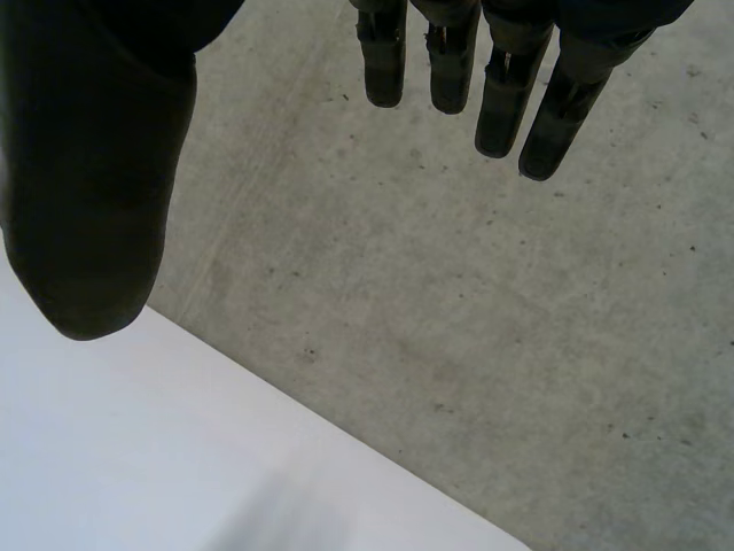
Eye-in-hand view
Question: Tell me the distance from the camera to pixel (228, 517).
Answer: Roughly 41 cm.

Question: Pixel (362, 372): more than 30 cm from the lens or not? (yes/no)
Answer: Yes

Question: Does the camera see pixel (477, 276) at a greater distance than pixel (52, 392)? (yes/no)
Answer: Yes

Question: Give the depth of pixel (184, 479) relative to the camera.
Answer: Roughly 43 cm from the viewpoint.

Question: If you measured straight from pixel (166, 342) to pixel (224, 506) with a ruler, what would you get?
Answer: Looks like 29 cm.

Question: What's the distance from my viewpoint to pixel (224, 506)?
Answer: Maybe 42 cm.

Question: How far away from the viewer does pixel (166, 342) sit?
Answer: Pixel (166, 342) sits about 64 cm away.

